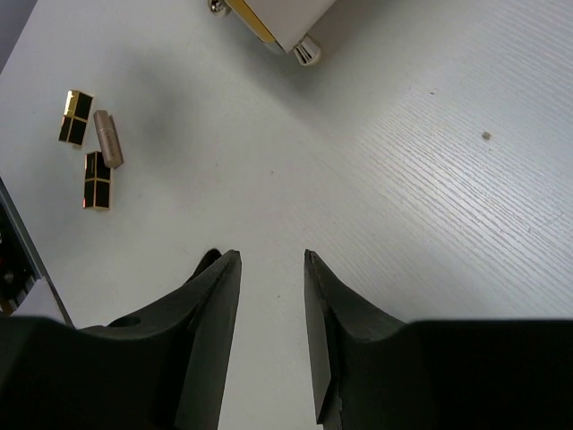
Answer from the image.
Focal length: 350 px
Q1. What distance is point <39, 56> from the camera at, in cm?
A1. Looks like 57.8 cm.

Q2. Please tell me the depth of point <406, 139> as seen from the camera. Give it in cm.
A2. Somewhere near 29.4 cm.

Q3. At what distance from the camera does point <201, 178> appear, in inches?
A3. Estimated at 15.4 in.

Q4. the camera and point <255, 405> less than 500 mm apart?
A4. Yes

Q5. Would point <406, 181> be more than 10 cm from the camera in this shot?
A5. Yes

